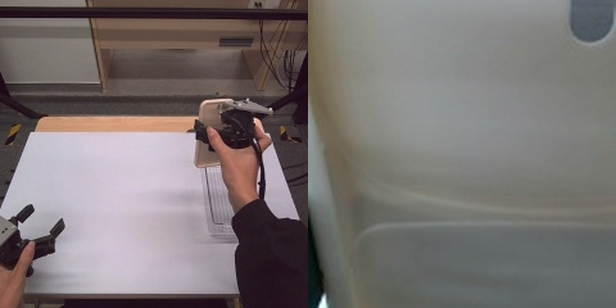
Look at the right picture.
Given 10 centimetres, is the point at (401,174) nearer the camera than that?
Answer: yes
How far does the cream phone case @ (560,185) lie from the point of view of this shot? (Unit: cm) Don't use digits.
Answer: seven centimetres
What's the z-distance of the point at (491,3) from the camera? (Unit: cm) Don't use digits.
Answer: six centimetres
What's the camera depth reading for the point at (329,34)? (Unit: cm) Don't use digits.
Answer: seven centimetres
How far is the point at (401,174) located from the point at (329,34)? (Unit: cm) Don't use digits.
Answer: two centimetres
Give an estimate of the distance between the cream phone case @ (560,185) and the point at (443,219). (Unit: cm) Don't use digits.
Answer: two centimetres
